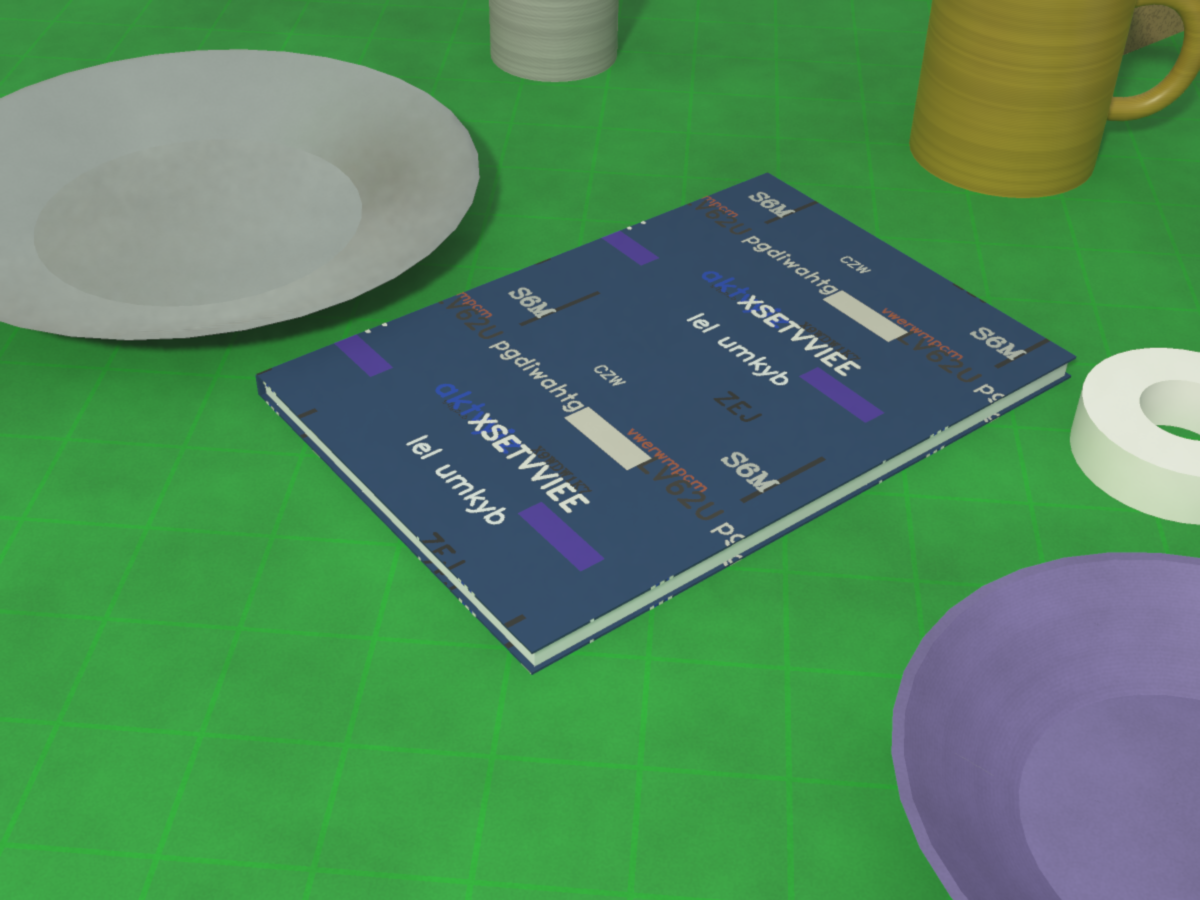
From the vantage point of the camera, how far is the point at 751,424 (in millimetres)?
501

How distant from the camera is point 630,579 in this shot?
1.457 ft

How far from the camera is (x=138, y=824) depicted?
387 millimetres

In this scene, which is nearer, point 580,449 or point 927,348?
point 580,449

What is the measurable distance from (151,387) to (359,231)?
0.11 metres

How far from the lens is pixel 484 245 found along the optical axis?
599mm

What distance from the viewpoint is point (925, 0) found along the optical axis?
787 mm

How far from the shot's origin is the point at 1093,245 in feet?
1.99

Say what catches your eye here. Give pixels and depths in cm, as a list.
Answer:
- book (653, 406): 50.7 cm

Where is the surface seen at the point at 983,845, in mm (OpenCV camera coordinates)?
(93, 95, 372)

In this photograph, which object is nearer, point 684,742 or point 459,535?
point 684,742

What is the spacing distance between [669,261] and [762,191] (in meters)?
0.07

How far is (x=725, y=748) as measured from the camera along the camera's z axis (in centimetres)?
40.9

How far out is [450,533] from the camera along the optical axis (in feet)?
1.50

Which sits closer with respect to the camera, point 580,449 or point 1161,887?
point 1161,887

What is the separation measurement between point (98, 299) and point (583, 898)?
30.3 cm

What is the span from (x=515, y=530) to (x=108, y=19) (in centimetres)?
43.1

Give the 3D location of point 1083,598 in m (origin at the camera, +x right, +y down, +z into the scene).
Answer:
(0.134, 0.041, 0.428)
